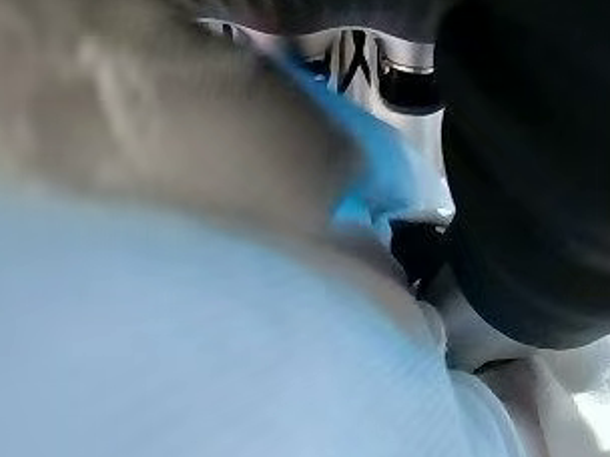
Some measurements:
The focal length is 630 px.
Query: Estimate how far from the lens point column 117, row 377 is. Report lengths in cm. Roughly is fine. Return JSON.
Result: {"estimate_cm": 9}
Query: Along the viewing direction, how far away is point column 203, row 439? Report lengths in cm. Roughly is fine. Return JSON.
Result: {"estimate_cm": 9}
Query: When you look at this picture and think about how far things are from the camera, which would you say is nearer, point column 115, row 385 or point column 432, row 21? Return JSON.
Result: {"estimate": "point column 432, row 21"}
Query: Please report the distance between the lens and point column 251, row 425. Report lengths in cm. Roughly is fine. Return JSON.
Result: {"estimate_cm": 9}
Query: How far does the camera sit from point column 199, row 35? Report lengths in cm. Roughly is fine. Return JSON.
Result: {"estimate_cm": 9}
